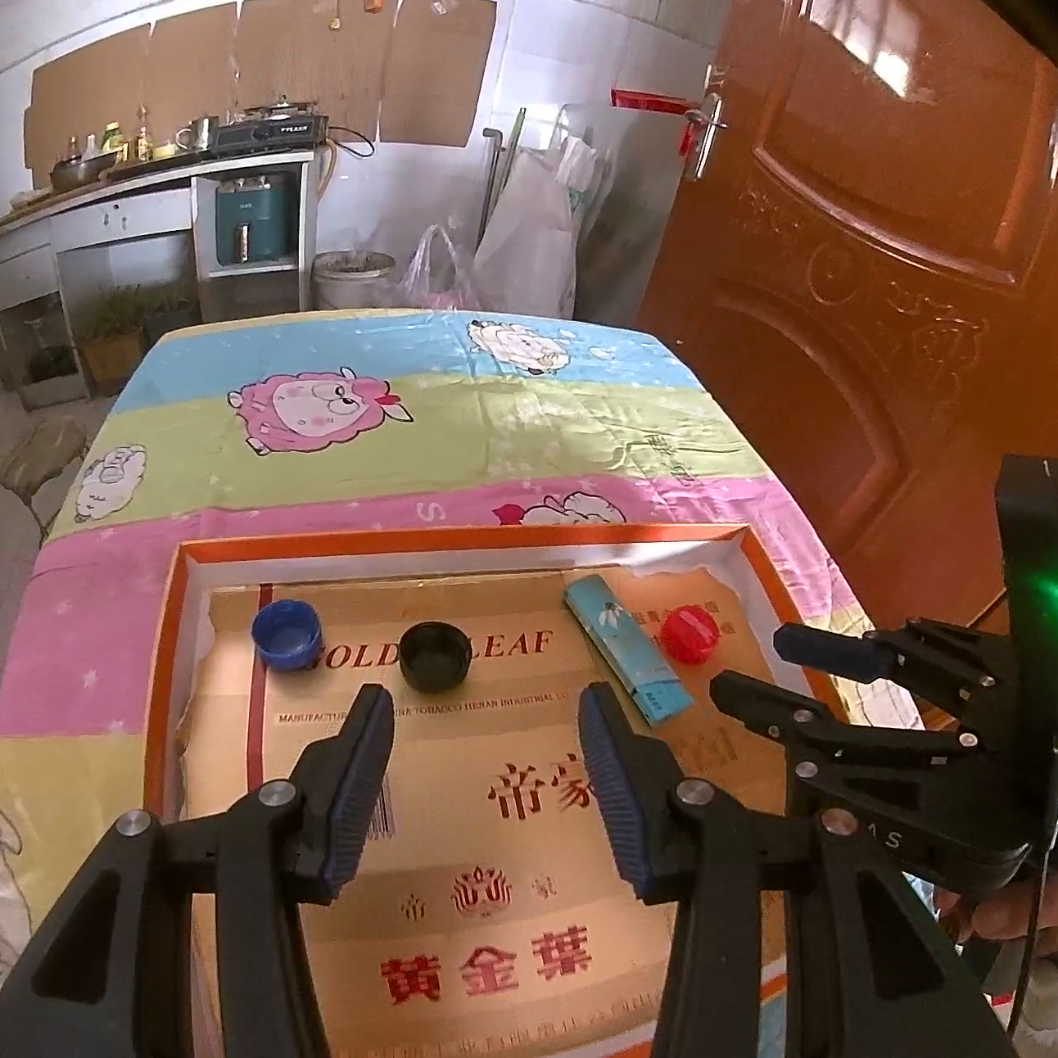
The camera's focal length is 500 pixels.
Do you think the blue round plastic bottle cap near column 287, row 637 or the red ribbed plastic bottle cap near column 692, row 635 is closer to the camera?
The blue round plastic bottle cap
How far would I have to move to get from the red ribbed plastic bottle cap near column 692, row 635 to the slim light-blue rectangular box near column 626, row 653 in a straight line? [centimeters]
4.0 cm
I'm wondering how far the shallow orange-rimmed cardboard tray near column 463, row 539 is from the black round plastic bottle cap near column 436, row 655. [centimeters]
5.6 cm
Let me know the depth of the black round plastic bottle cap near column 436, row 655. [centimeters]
20.8 cm
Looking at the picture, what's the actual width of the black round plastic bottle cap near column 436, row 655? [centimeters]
3.1 cm
